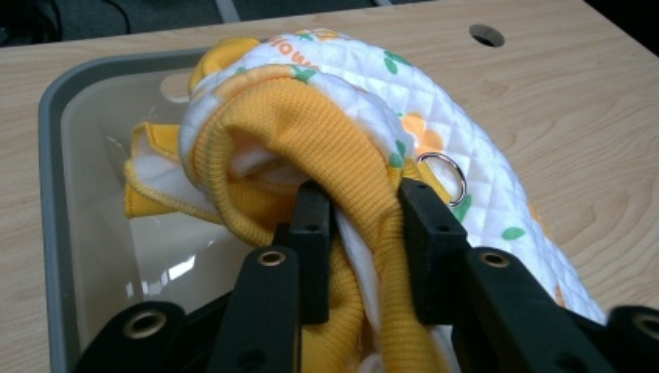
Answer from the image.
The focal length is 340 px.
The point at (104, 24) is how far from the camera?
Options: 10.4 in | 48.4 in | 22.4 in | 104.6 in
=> 48.4 in
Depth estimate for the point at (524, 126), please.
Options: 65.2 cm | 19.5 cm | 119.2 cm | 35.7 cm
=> 35.7 cm
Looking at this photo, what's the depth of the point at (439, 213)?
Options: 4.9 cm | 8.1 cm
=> 8.1 cm
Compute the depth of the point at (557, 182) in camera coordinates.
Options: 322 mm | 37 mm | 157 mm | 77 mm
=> 322 mm
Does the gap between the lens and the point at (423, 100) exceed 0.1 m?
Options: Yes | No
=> Yes
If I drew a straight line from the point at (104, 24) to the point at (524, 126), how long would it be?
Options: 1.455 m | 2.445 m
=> 1.455 m
